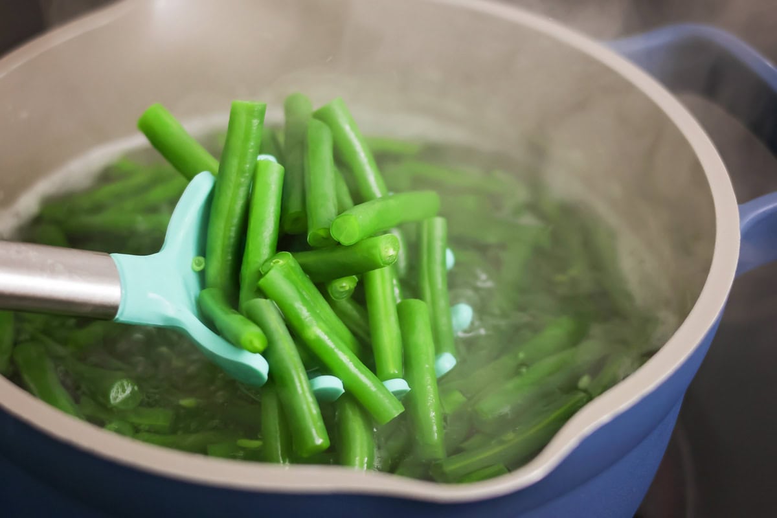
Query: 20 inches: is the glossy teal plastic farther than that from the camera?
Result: no
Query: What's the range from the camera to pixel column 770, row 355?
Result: The range from the camera to pixel column 770, row 355 is 18.4 inches.
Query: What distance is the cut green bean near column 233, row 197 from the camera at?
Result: The cut green bean near column 233, row 197 has a depth from the camera of 14.8 inches.
